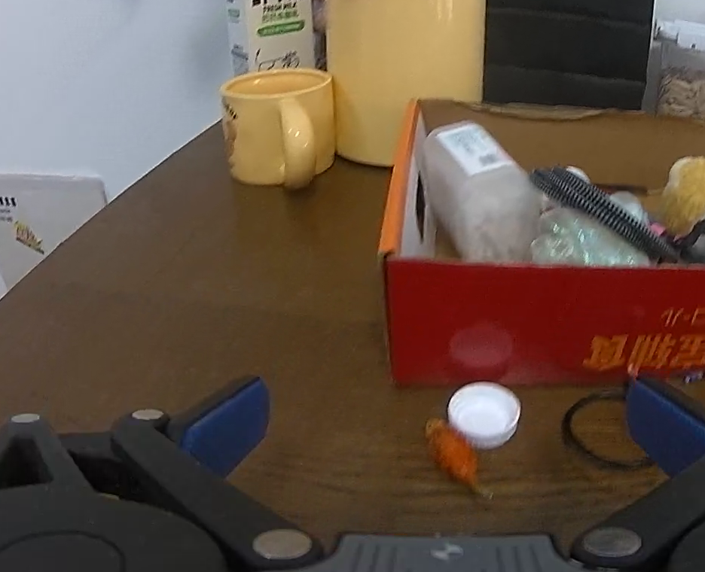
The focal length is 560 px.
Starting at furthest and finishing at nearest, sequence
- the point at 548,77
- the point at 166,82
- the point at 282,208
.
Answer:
the point at 166,82 > the point at 548,77 > the point at 282,208

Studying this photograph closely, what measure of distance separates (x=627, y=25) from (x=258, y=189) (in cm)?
38.7

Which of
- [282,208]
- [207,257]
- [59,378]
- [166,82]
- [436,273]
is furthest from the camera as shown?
[166,82]

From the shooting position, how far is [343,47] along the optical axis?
17.11 inches

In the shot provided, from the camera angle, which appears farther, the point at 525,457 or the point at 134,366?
the point at 134,366

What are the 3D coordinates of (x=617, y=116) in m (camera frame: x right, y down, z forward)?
(0.198, -0.128, 0.377)

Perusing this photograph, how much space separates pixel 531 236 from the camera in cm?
27.8

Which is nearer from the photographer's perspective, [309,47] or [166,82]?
[309,47]

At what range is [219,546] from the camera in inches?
2.64

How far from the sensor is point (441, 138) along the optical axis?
0.327 meters

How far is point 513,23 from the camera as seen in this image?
50.7 centimetres

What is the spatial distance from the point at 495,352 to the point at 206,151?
15.46 inches

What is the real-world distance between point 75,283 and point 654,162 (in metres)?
0.440

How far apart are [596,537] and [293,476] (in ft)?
0.575

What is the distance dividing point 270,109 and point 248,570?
1.292 ft

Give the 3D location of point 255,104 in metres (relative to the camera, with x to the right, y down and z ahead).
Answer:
(-0.078, -0.137, 0.416)

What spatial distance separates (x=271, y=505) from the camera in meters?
0.209

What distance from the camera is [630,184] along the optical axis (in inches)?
16.08

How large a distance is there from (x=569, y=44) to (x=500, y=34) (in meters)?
0.072

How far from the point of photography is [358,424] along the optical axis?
241 millimetres

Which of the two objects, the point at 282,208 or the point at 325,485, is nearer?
the point at 325,485

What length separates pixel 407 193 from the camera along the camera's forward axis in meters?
0.277

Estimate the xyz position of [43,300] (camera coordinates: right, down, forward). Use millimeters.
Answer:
(-208, 13, 335)
